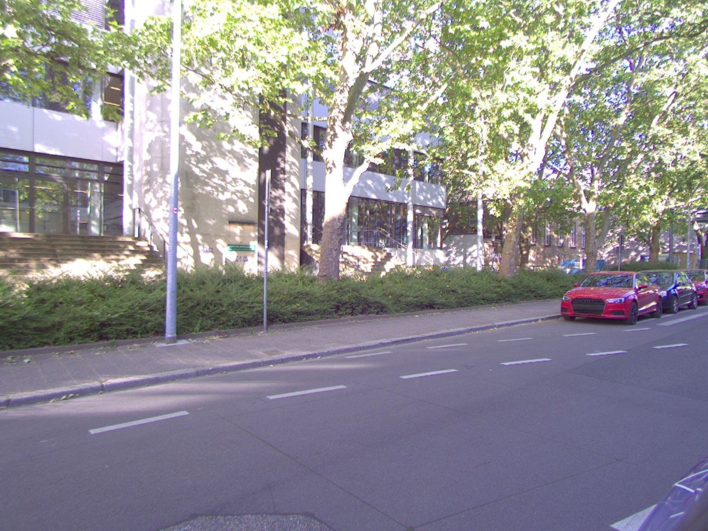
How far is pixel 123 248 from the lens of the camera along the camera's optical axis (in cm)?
1482

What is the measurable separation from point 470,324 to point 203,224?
1055 centimetres

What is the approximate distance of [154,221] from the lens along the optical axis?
52.8ft

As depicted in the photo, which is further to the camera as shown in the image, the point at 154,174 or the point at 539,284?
the point at 539,284

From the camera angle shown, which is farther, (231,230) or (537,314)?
(231,230)

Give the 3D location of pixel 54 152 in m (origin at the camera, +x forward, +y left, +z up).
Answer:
(17.32, 12.02, 4.36)

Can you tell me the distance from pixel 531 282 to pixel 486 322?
671 cm

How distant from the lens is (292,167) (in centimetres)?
1952

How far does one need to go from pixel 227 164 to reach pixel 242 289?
8957 mm

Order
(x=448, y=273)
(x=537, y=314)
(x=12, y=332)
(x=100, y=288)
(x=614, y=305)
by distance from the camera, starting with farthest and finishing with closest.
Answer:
(x=448, y=273) > (x=537, y=314) > (x=614, y=305) > (x=100, y=288) > (x=12, y=332)

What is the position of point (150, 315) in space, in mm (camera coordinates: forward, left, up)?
(8070, 3745, -889)

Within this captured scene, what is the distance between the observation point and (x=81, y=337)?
23.4 ft

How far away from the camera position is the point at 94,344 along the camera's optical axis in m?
7.11

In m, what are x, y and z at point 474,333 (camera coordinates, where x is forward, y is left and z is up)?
(10.44, -2.73, -1.49)

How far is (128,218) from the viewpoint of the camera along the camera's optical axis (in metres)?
15.8

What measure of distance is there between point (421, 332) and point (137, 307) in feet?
18.8

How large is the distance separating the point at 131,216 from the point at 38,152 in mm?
5377

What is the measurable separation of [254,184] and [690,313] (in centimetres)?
1586

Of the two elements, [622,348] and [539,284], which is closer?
[622,348]

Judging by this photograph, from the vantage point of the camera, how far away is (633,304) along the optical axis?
1240cm

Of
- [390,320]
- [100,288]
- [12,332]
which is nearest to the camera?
[12,332]

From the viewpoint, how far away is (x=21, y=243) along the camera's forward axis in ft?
42.3

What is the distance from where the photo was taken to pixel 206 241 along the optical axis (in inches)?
661
